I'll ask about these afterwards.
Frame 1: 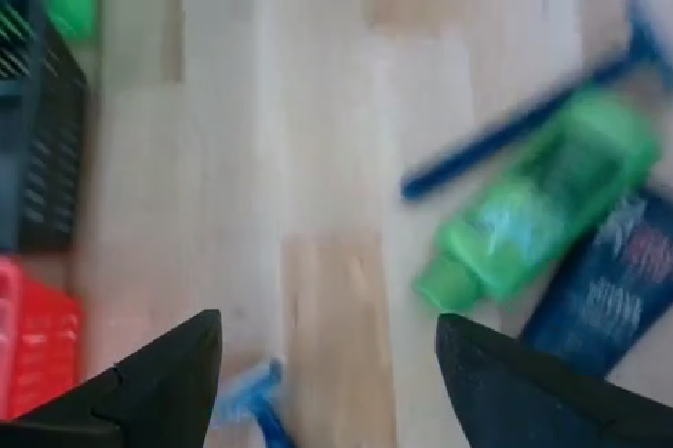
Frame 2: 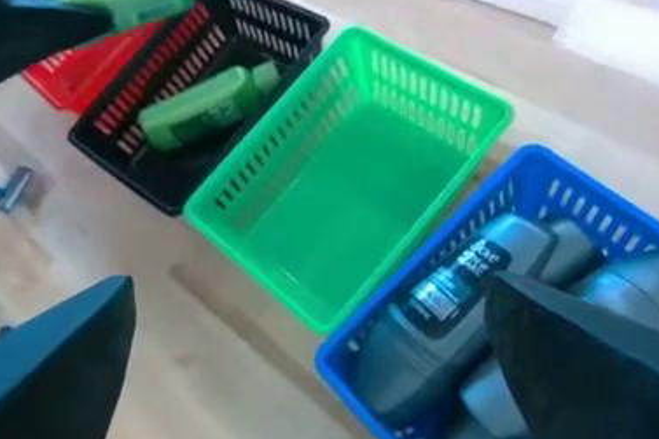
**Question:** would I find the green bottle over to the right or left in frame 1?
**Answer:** Right.

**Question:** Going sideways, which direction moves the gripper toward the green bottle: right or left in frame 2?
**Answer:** Left.

